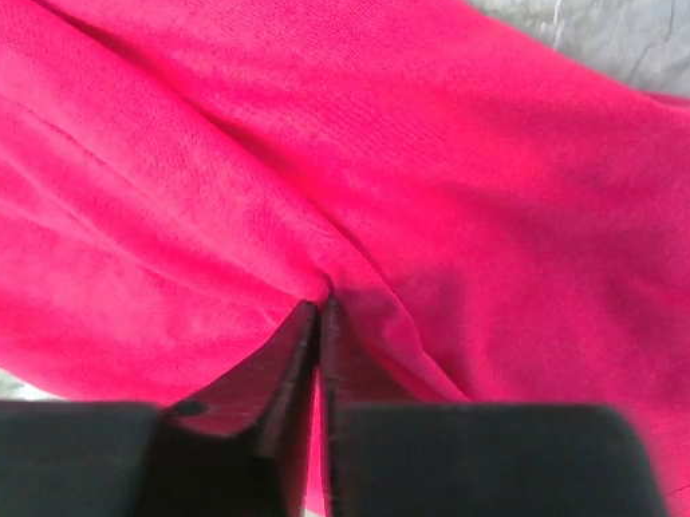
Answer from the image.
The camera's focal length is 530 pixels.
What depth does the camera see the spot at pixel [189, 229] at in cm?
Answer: 14.0 cm
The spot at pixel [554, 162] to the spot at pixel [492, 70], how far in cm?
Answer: 2.7 cm
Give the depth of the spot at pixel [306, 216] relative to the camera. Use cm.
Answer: 13.6 cm
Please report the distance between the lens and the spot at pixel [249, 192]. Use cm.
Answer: 13.5 cm
